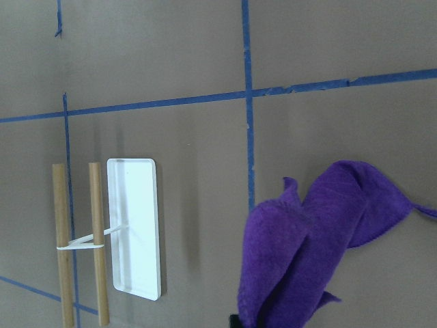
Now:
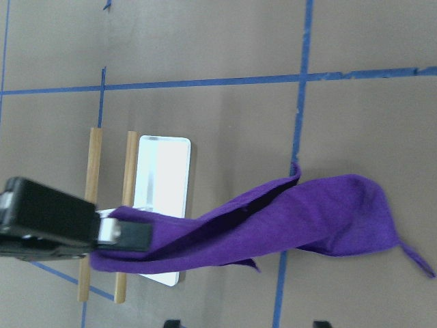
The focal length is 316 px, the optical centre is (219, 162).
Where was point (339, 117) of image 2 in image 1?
[285, 129]
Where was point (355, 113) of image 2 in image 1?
[299, 125]
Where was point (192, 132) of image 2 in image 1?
[155, 152]
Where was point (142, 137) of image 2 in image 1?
[109, 160]
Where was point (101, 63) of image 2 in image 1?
[61, 89]
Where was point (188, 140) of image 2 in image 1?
[151, 160]
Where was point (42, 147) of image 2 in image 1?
[16, 176]
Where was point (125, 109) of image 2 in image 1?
[90, 134]
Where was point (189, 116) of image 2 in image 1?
[150, 137]
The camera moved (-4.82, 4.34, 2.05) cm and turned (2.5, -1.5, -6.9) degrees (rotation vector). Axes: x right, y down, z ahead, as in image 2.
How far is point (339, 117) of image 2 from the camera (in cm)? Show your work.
Same point in image 1: (285, 129)
Lens distortion: small
With the camera's turn undone = (285, 129) rotated by (-2.5, 1.5, 6.9) degrees = (296, 151)
Parallax in x = 296 - 339 = -43 px
Pixels from centre = 296 - 219 = 77 px
Depth = (focal length · move right - pixels from centre · move ahead) / parallax = (316 · (-4.82) - 77 · 2.05) / (-43) = (-1523.12 - 157.85) / (-43) = -1680.97 / (-43) = 39.1 cm
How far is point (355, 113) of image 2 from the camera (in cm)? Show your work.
Same point in image 1: (299, 125)
Lens distortion: small
With the camera's turn undone = (299, 125) rotated by (-2.5, 1.5, 6.9) degrees = (311, 149)
Parallax in x = 311 - 355 = -44 px
Pixels from centre = 311 - 219 = 92 px
Depth = (focal length · move right - pixels from centre · move ahead) / parallax = (316 · (-4.82) - 92 · 2.05) / (-44) = (-1523.12 - 188.6) / (-44) = -1711.72 / (-44) = 38.9 cm
